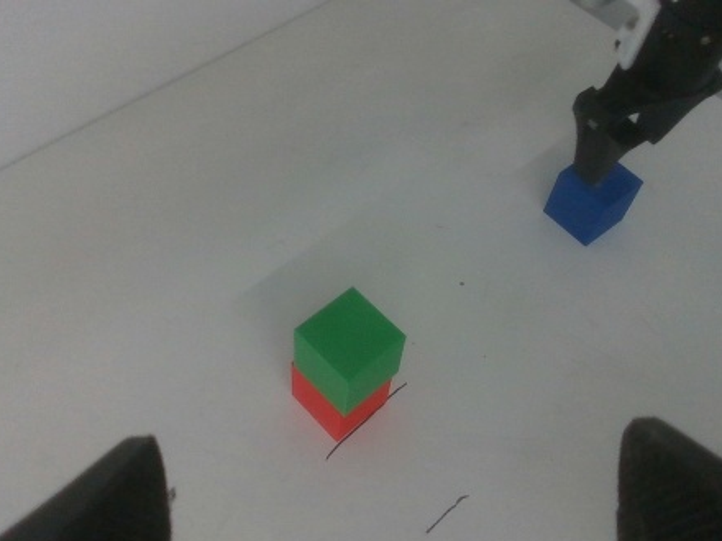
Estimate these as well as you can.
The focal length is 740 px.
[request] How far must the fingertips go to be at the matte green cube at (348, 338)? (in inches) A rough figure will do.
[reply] 13
